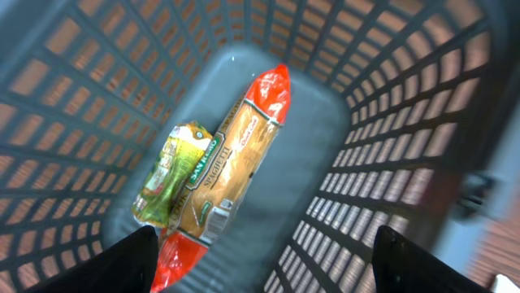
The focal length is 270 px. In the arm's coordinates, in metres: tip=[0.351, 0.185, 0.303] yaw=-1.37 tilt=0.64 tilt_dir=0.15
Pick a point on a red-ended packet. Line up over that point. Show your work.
Red-ended packet: pixel (217, 183)
Spot straight below the gripper: (253, 208)
Offset right in the picture ≈ -0.045 m
Offset up in the picture ≈ 0.032 m
Picture right, in the arm's axes = (cos(yaw), sin(yaw)) = (cos(-1.37), sin(-1.37)) = (0.199, -0.980)
Picture up, in the arm's axes = (-sin(yaw), cos(yaw)) = (0.980, 0.199)
Move = offset right × picture right + offset up × picture up = -0.045 × (0.199, -0.980) + 0.032 × (0.980, 0.199) = (0.022, 0.050) m
New position = tip + move = (0.351, 0.185) + (0.022, 0.050) = (0.373, 0.235) m
Distance to move = √(0.022² + 0.050²) = 0.055 m
Lined up to begin with (within 0.02 m)? 0.055 ≥ 0.02, so no
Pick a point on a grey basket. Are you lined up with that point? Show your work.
Grey basket: pixel (122, 68)
Spot straight below the gripper: (253, 208)
Offset right in the picture ≈ -0.127 m
Offset up in the picture ≈ 0.134 m
Picture right, in the arm's axes = (cos(yaw), sin(yaw)) = (cos(-1.37), sin(-1.37)) = (0.199, -0.980)
Picture up, in the arm's axes = (-sin(yaw), cos(yaw)) = (0.980, 0.199)
Move = offset right × picture right + offset up × picture up = -0.127 × (0.199, -0.980) + 0.134 × (0.980, 0.199) = (0.106, 0.151) m
New position = tip + move = (0.351, 0.185) + (0.106, 0.151) = (0.457, 0.336) m
Distance to move = √(0.106² + 0.151²) = 0.184 m
Lined up (within 0.02 m)? 0.184 ≥ 0.02, so no
